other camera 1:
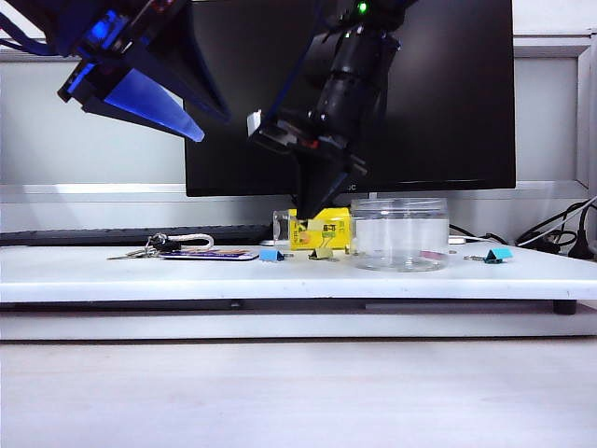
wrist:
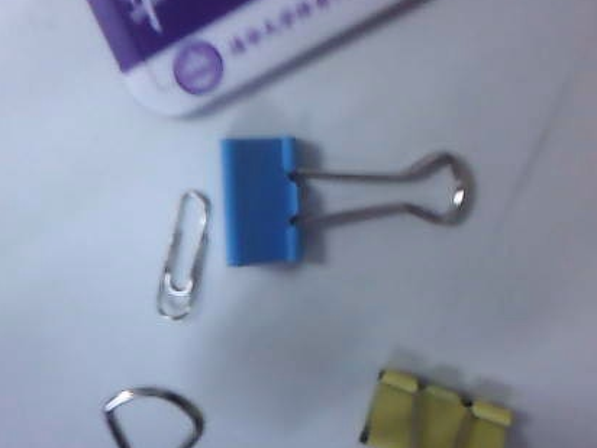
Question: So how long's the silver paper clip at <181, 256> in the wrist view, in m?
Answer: 0.029

